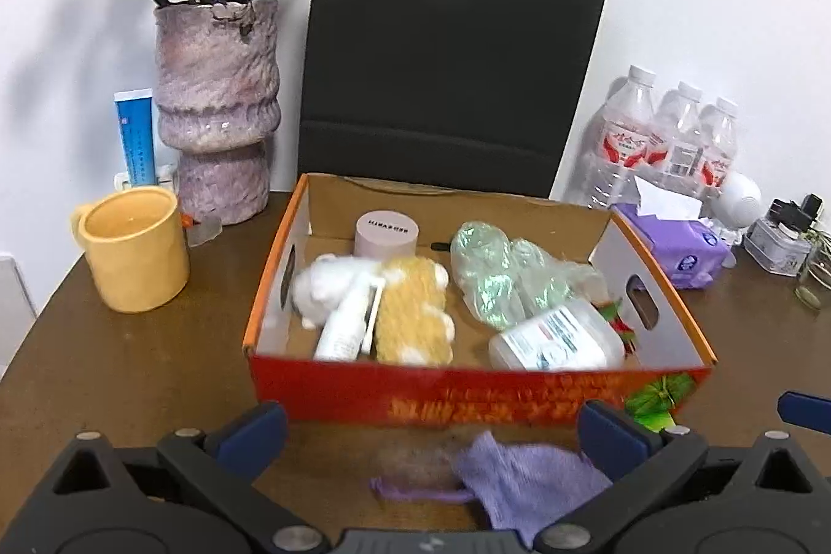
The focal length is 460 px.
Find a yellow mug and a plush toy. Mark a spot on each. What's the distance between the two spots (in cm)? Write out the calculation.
Yellow mug: pixel (131, 237), depth ≈ 29.6 cm
Plush toy: pixel (414, 331), depth ≈ 30.6 cm
Difference in the image plane ≈ 22.9 cm
Depth difference = 30.6 − 29.6 = 1.0 cm
Straight-line distance = √(difference in the image plane² + depth difference²) = √(22.9² + 1.0²) = 22.9 cm
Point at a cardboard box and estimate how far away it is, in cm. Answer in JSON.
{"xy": [292, 381], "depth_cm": 25.7}
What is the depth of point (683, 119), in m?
0.479
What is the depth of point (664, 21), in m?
0.434
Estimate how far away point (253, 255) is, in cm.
42.4
